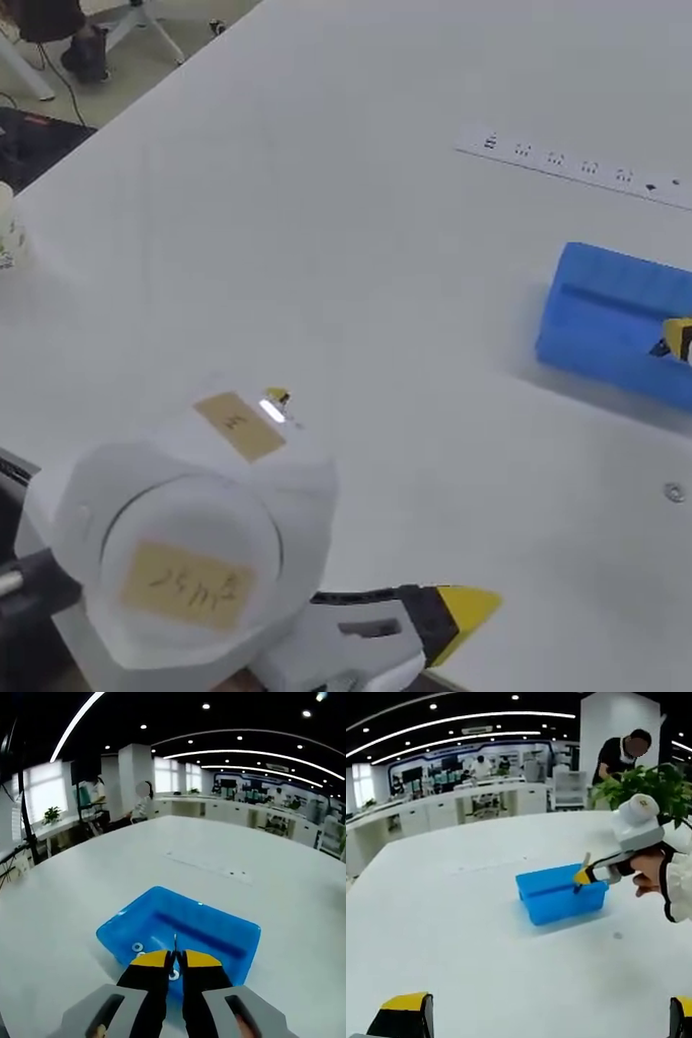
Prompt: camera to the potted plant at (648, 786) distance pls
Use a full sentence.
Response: The z-distance from the camera to the potted plant at (648, 786) is 22.4 inches.

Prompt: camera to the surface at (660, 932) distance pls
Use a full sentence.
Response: The z-distance from the camera to the surface at (660, 932) is 13.0 inches.

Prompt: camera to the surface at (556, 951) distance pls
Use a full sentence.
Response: The z-distance from the camera to the surface at (556, 951) is 13.0 inches.

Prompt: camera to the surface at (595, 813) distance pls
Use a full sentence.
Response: The z-distance from the camera to the surface at (595, 813) is 46.8 inches.

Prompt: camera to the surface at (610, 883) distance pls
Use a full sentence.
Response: The z-distance from the camera to the surface at (610, 883) is 12.8 inches.

